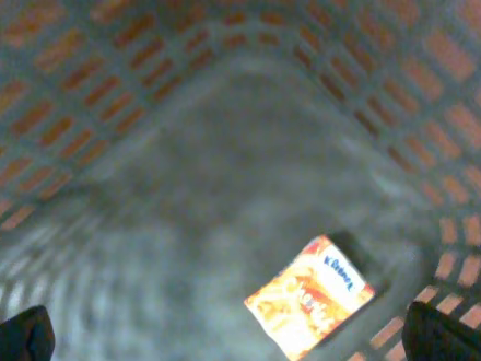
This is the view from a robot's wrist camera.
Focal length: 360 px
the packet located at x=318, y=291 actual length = 7.6 centimetres
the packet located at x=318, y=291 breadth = 5.2 centimetres
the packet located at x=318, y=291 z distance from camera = 24.0 centimetres
